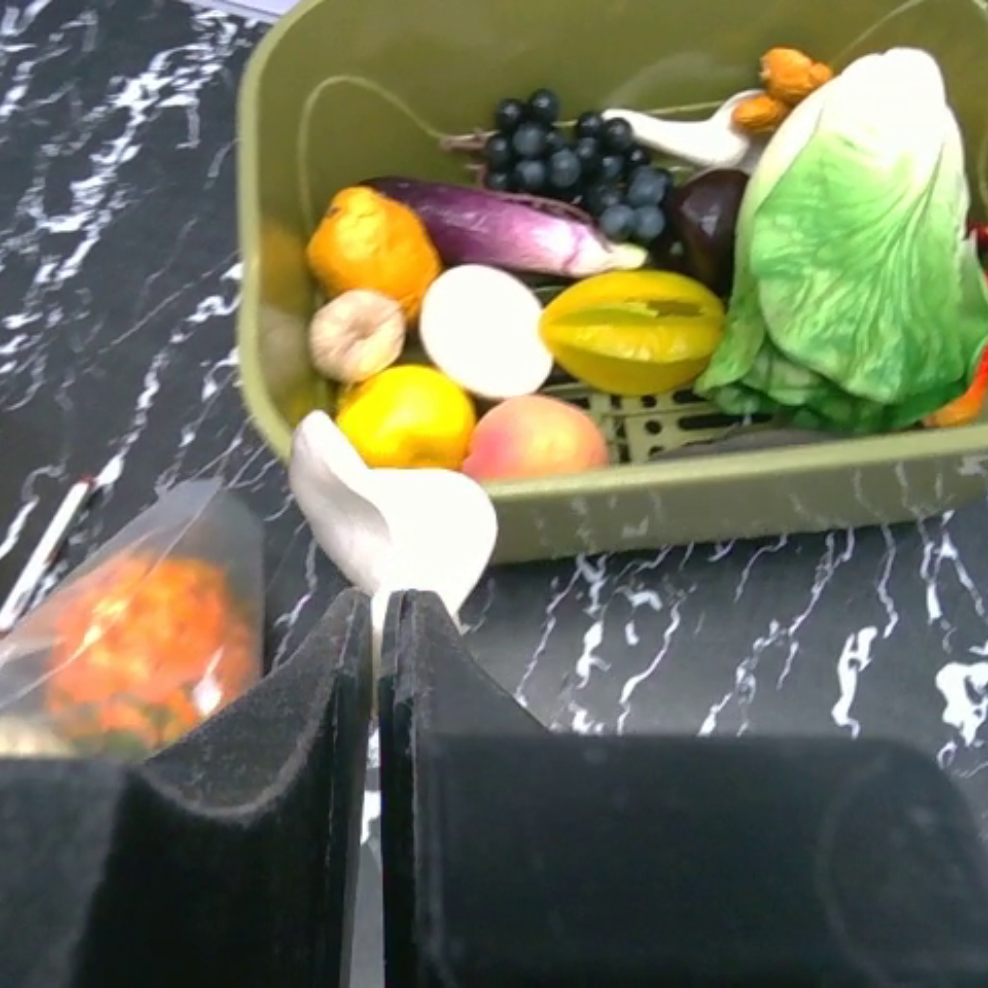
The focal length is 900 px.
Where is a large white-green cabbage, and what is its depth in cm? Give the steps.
Location: (863, 303)
Edges: (742, 210), (982, 271)
Apparent size = √((982 - 742)² + (271 - 210)²) = 248 px
Actual size ≈ 11.4 cm
Depth = focal length × actual size / apparent size = 900 × 11.4 / 248 = 41.4 cm
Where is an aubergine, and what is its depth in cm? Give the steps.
Location: (700, 206)
Edges: (693, 276), (708, 172)
Apparent size = √((708 - 693)² + (276 - 172)²) = 105 px
Actual size ≈ 5.3 cm
Depth = focal length × actual size / apparent size = 900 × 5.3 / 105 = 45.4 cm
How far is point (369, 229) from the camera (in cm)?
45.0
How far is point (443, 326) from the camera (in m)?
0.462
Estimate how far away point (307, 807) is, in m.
0.071
